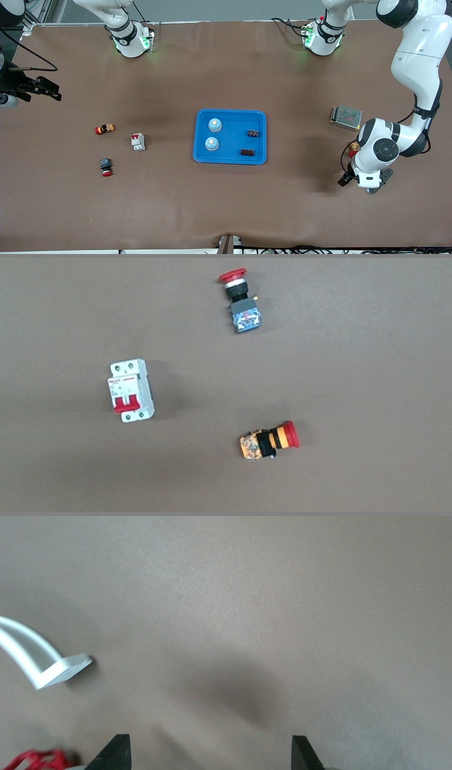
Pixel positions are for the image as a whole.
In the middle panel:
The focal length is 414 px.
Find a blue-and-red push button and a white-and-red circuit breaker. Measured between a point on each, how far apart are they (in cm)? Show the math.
Blue-and-red push button: pixel (241, 303), depth ≈ 52.7 cm
White-and-red circuit breaker: pixel (130, 390), depth ≈ 50.5 cm
Gap across the image ≈ 17.6 cm
Depth gap = 52.7 - 50.5 = 2.2 cm
Distance = √(gap across the image² + depth gap²) = √(17.6² + 2.2²) = 17.7 cm
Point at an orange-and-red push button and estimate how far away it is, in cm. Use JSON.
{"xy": [268, 441], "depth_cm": 55.6}
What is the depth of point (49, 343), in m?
0.560
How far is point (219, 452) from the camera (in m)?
0.585
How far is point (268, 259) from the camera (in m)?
0.546
